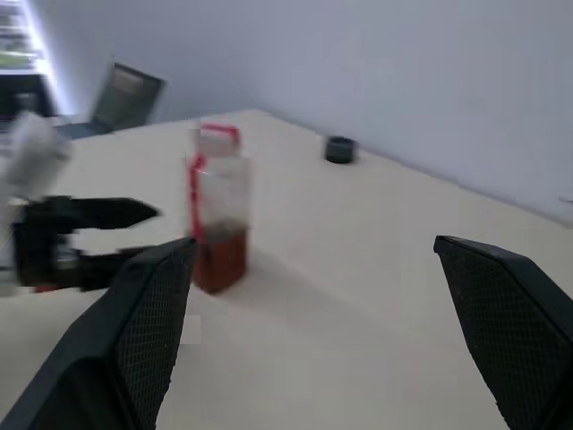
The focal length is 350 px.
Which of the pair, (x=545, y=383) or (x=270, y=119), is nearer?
(x=545, y=383)

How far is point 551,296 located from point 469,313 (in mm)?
22

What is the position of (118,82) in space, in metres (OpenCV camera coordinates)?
(-0.497, -0.410, 1.070)

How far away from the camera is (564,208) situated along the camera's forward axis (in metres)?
0.533

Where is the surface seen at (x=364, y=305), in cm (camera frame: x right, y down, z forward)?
(8.4, 9.0, 35.6)

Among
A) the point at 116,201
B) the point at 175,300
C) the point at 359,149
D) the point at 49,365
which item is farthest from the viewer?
the point at 359,149

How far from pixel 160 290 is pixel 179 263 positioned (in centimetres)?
1.4

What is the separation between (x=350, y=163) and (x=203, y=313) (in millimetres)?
442

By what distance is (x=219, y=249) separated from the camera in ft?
1.058

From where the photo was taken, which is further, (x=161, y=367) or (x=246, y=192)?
(x=246, y=192)

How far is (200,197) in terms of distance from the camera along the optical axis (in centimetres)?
29.5

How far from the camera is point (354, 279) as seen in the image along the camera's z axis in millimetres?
389

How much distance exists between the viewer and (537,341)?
0.063 meters

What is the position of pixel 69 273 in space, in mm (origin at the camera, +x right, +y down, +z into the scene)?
(-151, 40, 250)

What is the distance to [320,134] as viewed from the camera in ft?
2.645

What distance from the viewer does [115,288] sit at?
0.068 m

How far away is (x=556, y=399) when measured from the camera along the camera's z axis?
6.1 centimetres

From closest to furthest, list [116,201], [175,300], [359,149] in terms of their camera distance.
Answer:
[175,300]
[116,201]
[359,149]

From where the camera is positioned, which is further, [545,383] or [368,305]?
[368,305]

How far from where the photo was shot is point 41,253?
0.237m

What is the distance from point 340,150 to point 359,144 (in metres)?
0.123

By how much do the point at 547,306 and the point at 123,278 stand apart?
0.264ft

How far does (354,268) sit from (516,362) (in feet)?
1.118
